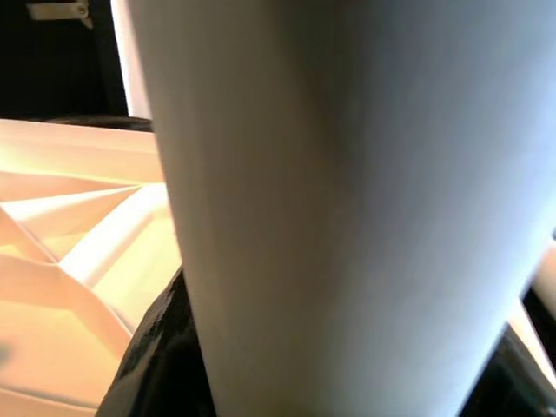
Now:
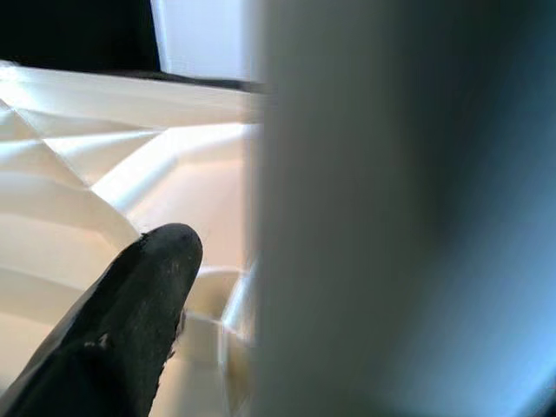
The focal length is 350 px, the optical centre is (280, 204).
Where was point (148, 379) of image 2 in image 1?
on the gripper
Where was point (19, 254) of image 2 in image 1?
out of view
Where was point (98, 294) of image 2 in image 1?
on the gripper
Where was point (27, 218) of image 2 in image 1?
out of view
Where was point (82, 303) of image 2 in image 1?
on the gripper
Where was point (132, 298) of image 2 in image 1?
out of view
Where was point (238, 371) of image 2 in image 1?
out of view
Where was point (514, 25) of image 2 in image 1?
on the gripper
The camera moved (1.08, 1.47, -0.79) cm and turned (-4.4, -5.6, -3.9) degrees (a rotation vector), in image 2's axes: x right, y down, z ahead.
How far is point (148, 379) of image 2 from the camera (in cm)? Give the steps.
Match in image 1: it moves with the camera, so can't triangulate
Depth by eye: about 7.1 cm
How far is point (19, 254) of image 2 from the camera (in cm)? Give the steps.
Match in image 1: out of view, so can't triangulate
Depth by eye: about 13.5 cm
